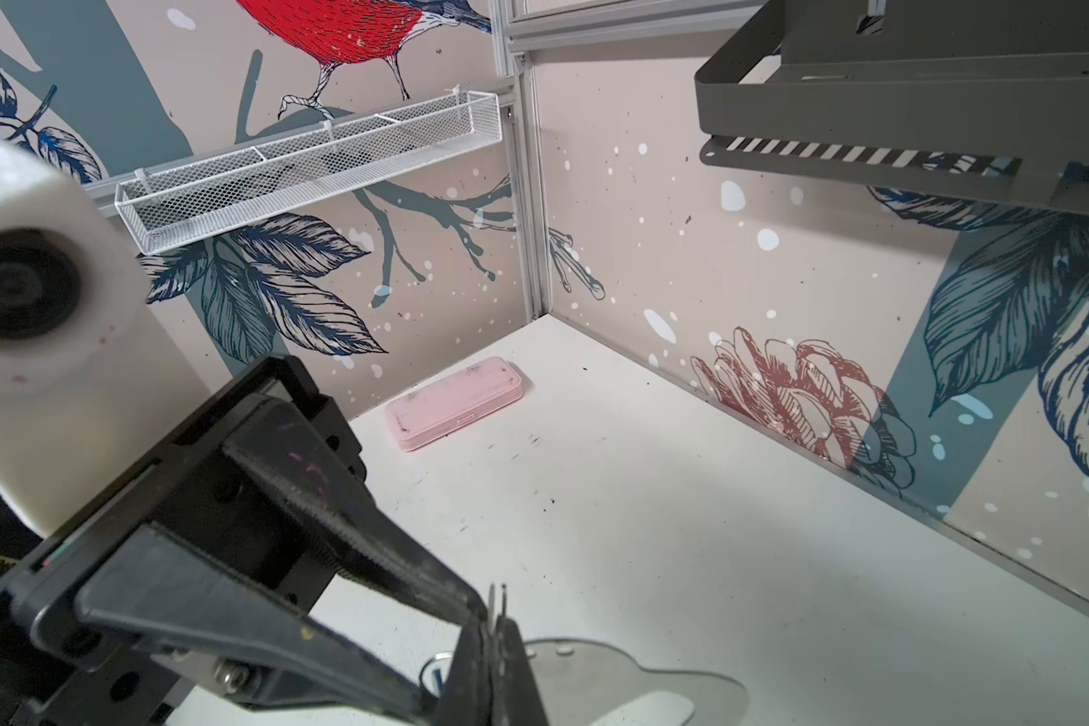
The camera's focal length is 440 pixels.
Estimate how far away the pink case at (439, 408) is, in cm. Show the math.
True size ≈ 20.3 cm
Edges: (391, 431), (517, 373)
Size in the image = √((517 - 391)² + (431 - 373)²) = 139 px
Distance = focal length × true size / size in the image = 440 × 20.3 / 139 = 64.3 cm
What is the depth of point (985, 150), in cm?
22.8
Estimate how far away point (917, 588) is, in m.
0.397
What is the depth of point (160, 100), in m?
0.489
